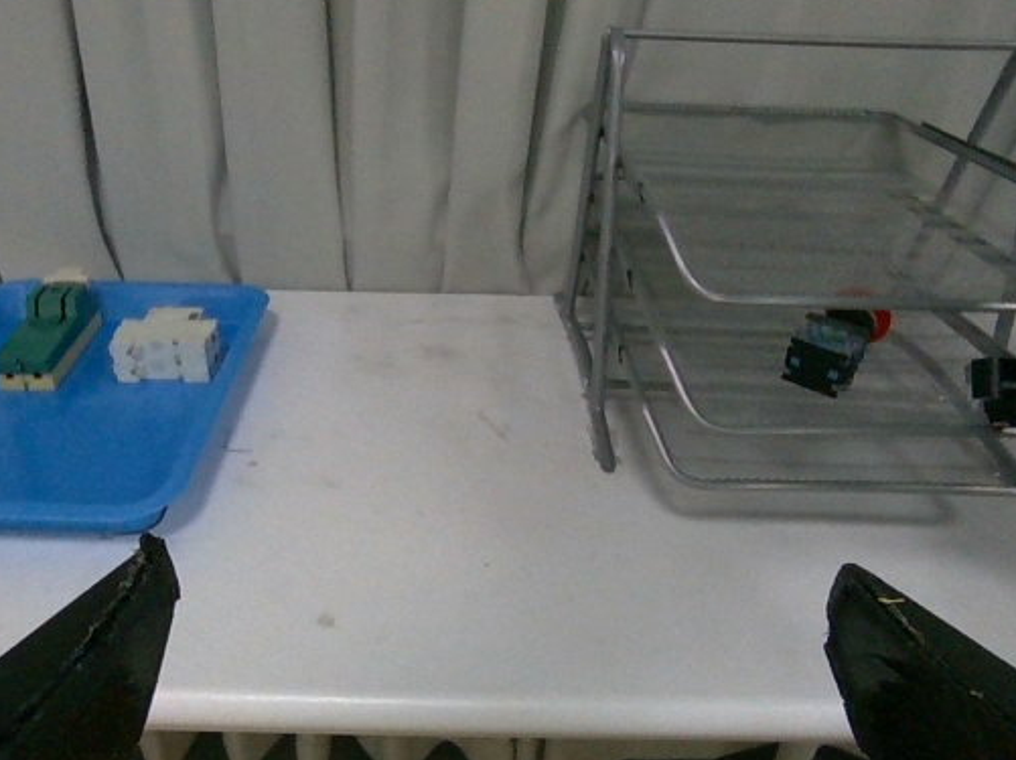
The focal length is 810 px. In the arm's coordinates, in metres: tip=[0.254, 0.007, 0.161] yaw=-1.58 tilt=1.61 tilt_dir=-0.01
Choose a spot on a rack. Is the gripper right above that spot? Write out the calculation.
Rack: at (702, 272)
Spot straight below the gripper: below the image
Gap right in the image ≈ 0.140 m
Gap up in the image ≈ 0.316 m
Image right, in the arm's axes = (cos(yaw), sin(yaw)) = (cos(-1.58), sin(-1.58)) = (-0.009, -1.000)
Image up, in the arm's axes = (-sin(yaw), cos(yaw)) = (1.000, -0.009)
Move = gap right × image right + gap up × image up = 0.140 × (-0.009, -1.000) + 0.316 × (1.000, -0.009) = (0.315, -0.143) m
Target = tip + move = (0.254, 0.007) + (0.315, -0.143) = (0.569, -0.136) m
Distance to move = √(0.315² + (-0.143)²) = 0.346 m
Lined up (within 0.02 m)? 0.346 ≥ 0.02, so no
